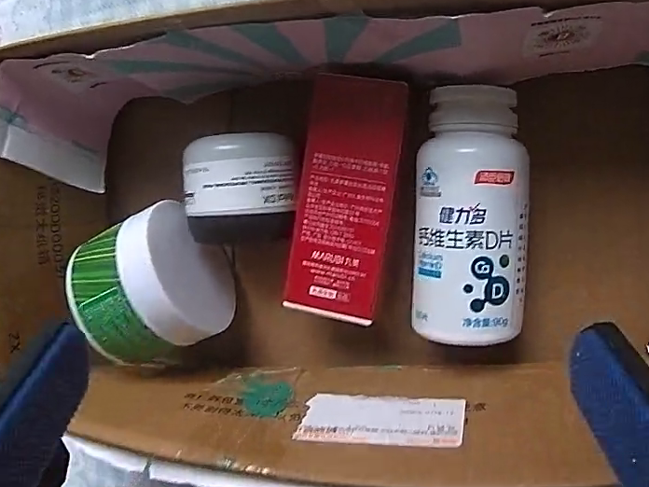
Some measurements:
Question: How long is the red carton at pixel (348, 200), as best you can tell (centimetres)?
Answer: My estimate is 10.3 centimetres.

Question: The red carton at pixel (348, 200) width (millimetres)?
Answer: Just about 42 millimetres.

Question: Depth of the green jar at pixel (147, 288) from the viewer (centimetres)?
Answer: It's about 23.2 centimetres away.

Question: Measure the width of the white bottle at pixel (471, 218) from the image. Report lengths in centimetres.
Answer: Probably around 4.6 centimetres.

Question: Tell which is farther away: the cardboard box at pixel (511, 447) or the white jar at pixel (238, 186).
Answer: The white jar, it's more distant.

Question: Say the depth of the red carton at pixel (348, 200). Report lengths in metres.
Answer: Its depth is about 0.239 metres.

